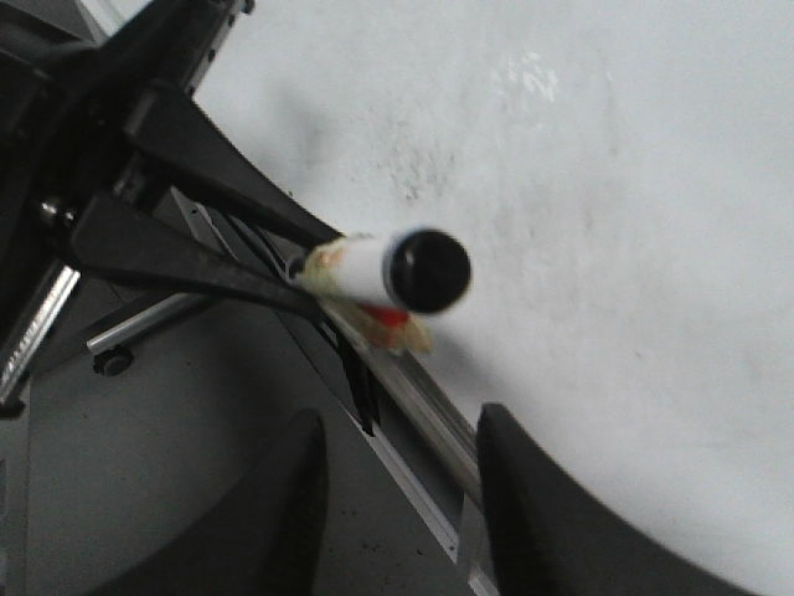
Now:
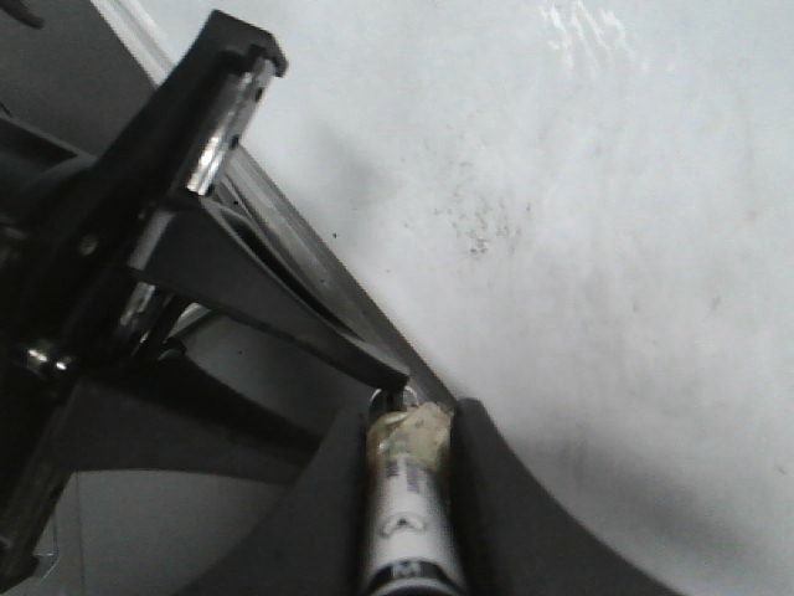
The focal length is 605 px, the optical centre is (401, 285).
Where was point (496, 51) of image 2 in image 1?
[427, 27]
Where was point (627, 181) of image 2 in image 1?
[526, 131]
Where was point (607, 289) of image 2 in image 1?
[511, 221]
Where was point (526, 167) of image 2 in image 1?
[450, 123]
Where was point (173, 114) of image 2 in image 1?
moved
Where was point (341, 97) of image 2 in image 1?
[300, 71]
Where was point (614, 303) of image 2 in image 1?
[516, 232]
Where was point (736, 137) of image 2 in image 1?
[603, 90]
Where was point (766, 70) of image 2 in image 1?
[624, 36]
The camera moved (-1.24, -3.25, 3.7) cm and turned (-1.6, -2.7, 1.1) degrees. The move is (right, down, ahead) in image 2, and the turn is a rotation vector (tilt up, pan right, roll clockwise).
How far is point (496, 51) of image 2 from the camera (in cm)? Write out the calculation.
In image 1: (427, 27)
Lens distortion: small
Corrected for the turn = (427, 27) rotated by (1.6, 2.7, -1.1) degrees = (451, 5)
Disparity in y = 5 - 51 = -46 px
Pixels from centre = 5 - 285 = -280 px
Depth = (focal length * move down - pixels from centre * move ahead) / disparity = (605 * (-3.25) - (-280) * 3.7) / (-46) = (-1966.25 - (-1036)) / (-46) = -930.25 / (-46) = 20.2 cm
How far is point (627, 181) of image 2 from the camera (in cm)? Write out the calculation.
In image 1: (526, 131)
Lens distortion: small
Corrected for the turn = (526, 131) rotated by (1.6, 2.7, -1.1) degrees = (554, 108)
Disparity in x = 554 - 627 = -73 px
Pixels from centre = 554 - 401 = 153 px
Depth = (focal length * move right - pixels from centre * move ahead) / disparity = (605 * (-1.24) - 153 * 3.7) / (-73) = (-750.2 - 566.1) / (-73) = -1316.3 / (-73) = 18.0 cm
